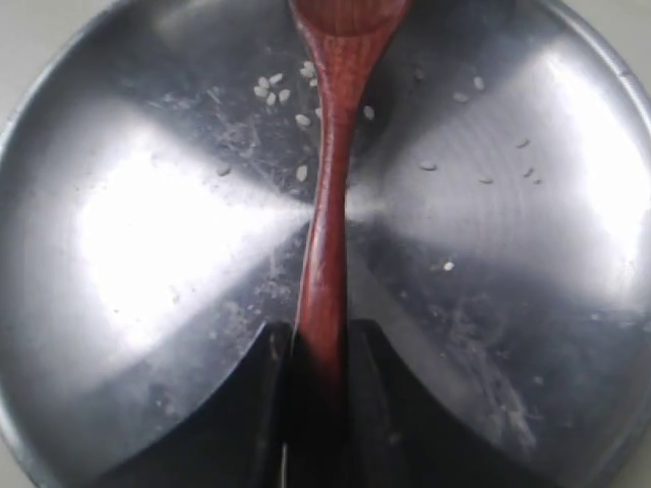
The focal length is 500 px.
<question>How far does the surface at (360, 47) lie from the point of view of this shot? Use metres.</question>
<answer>It's about 0.132 metres away.</answer>
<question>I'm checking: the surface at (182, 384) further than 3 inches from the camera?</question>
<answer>Yes</answer>
